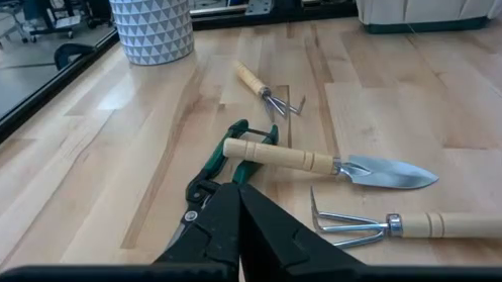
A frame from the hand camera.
From the camera's view, the small wooden-handled fork seen at [276, 103] is not on which side of the trowel seen at [377, 172]: right or left?
Answer:
right
On a slide of this picture viewed from its printed side, which way from the small wooden-handled fork seen at [276, 103] is the trowel seen at [377, 172], right or left?
Answer:
right
A curtain is lowered over the photo from its top edge. Which of the small wooden-handled fork seen at [276, 103] or the trowel seen at [377, 172] gets covered first?
Answer:
the small wooden-handled fork
